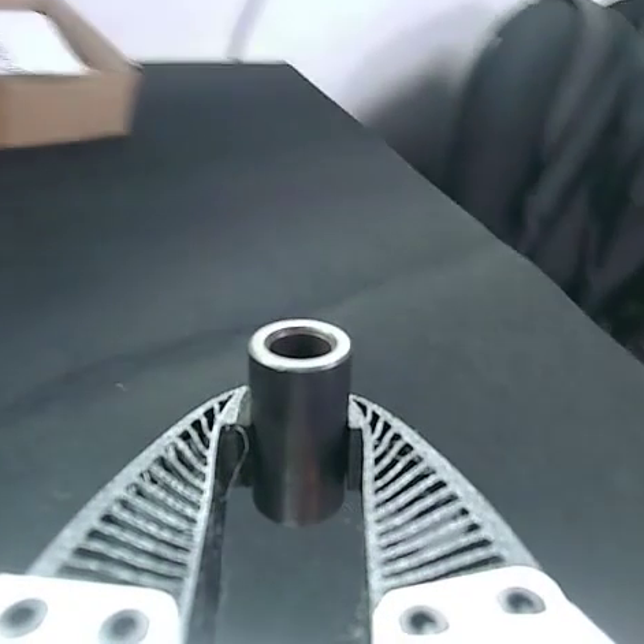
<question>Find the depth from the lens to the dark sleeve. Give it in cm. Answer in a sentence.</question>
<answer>From the viewpoint of this photo, the dark sleeve is 11.7 centimeters away.</answer>
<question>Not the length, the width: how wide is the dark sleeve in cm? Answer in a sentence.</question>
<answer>A gripper closing on the dark sleeve needs an opening of about 1.9 centimeters.</answer>
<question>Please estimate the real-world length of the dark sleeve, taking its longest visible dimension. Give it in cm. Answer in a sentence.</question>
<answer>The true length of the dark sleeve, not its pixel size, is 4.1 centimeters.</answer>
